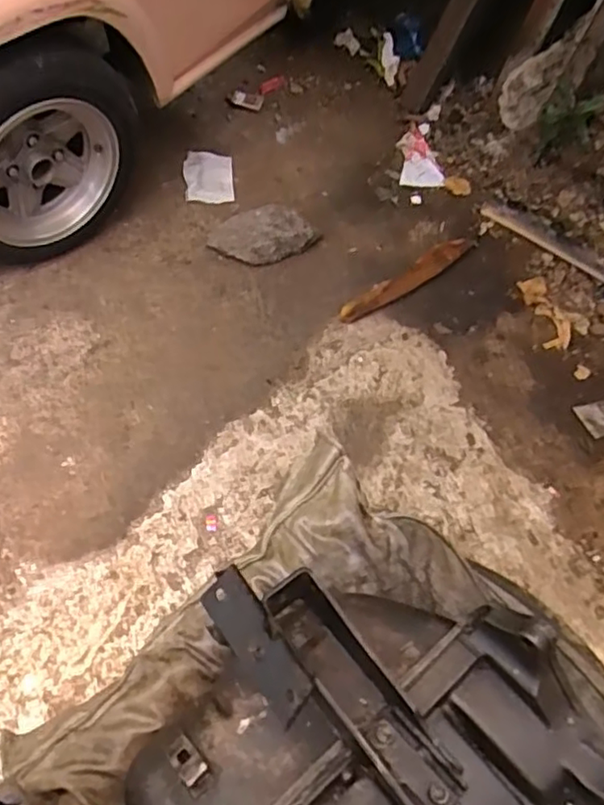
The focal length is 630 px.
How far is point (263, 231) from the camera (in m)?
1.555
